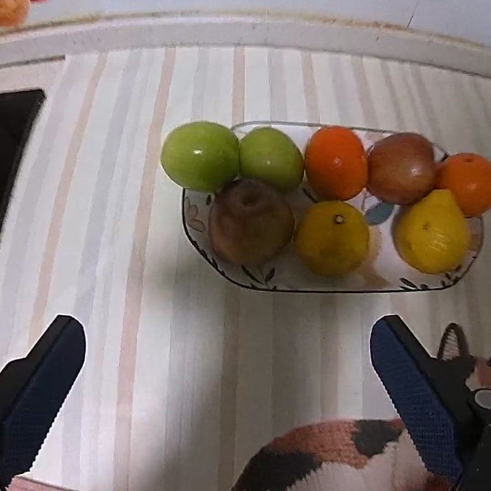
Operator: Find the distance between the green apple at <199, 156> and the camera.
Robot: 11.1 inches
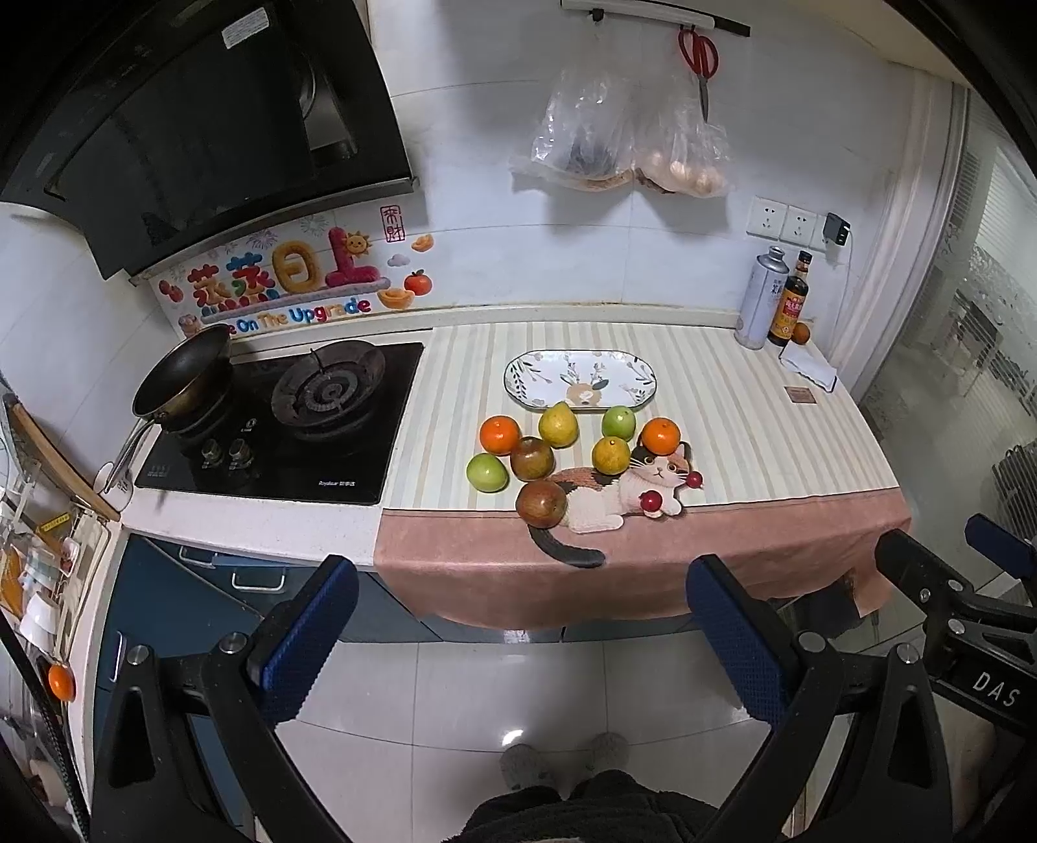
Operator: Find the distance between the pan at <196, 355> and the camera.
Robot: 29.2 inches
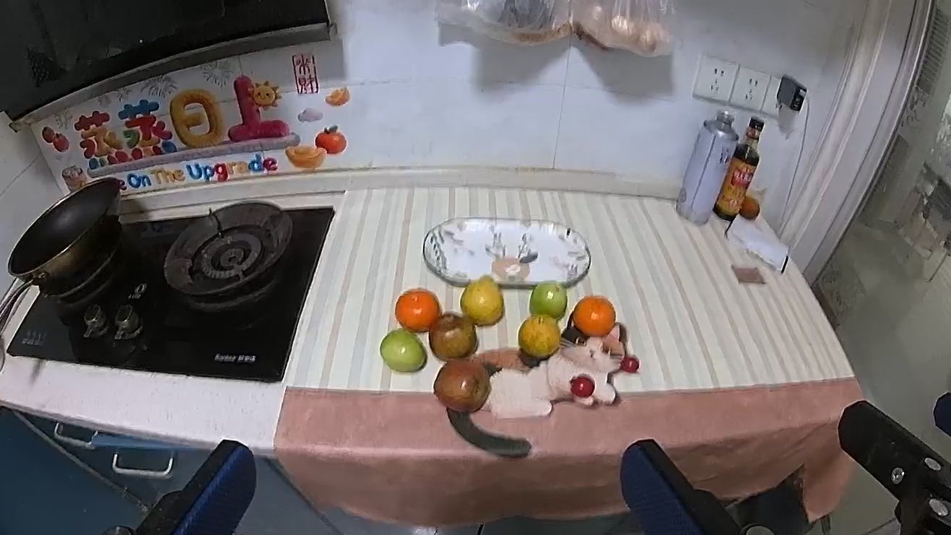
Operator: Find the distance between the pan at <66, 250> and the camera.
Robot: 23.2 inches
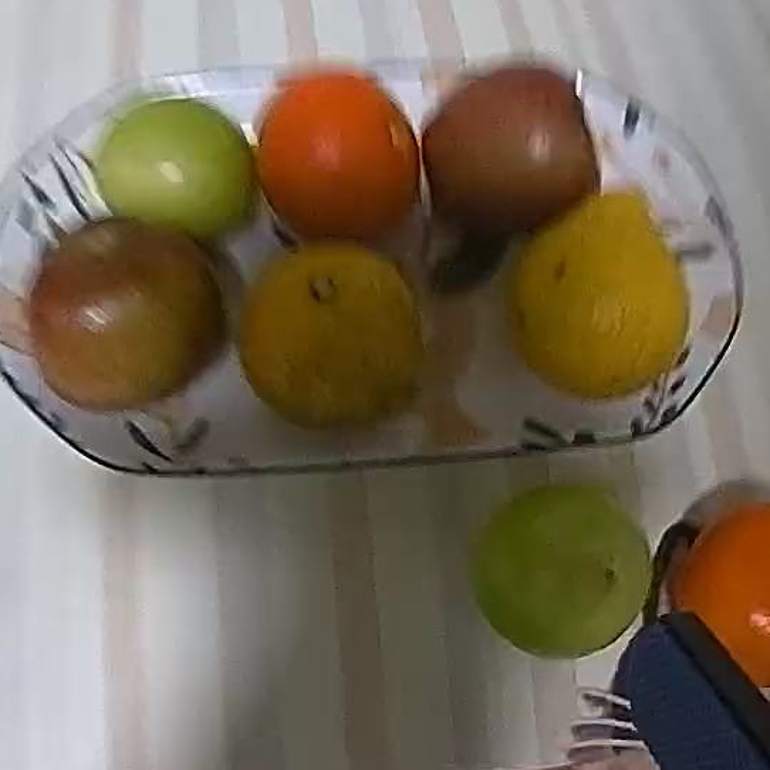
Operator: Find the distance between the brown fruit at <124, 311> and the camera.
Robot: 10.0 inches
